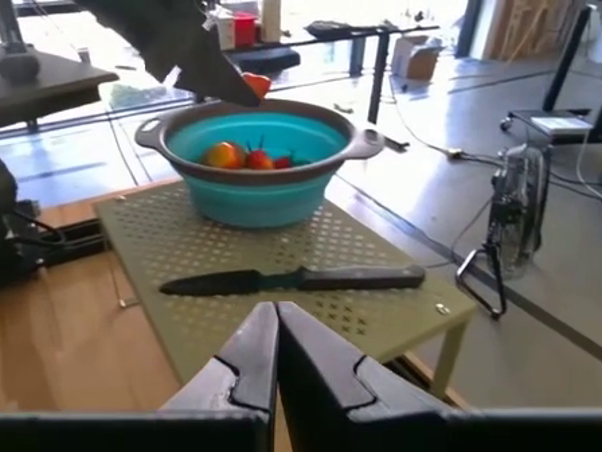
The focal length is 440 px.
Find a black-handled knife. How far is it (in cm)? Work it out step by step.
Pixel: (247, 281)
Endpoints: (163, 284), (424, 274)
Size in pixels = √((424 - 163)² + (284 - 274)²) = 261 px
True size ≈ 21.4 cm
Distance = focal length · true size / size in pixels = 440 · 21.4 / 261 = 36.1 cm
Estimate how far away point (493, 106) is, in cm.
370.6
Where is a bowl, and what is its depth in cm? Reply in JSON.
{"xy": [253, 199], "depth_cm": 38.3}
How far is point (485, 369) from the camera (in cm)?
151.2
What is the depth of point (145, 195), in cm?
49.1
